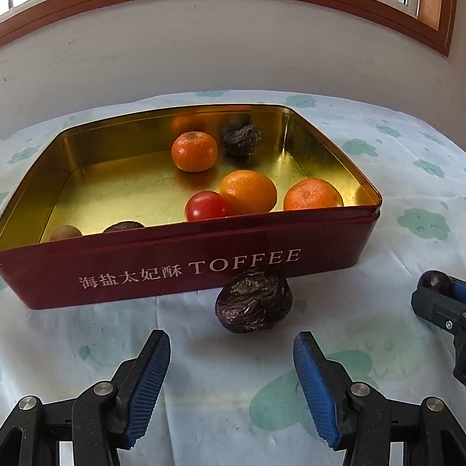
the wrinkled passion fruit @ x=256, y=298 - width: 0.036 m
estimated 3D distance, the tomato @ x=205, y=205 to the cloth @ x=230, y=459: 0.139 m
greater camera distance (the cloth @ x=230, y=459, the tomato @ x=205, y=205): the tomato
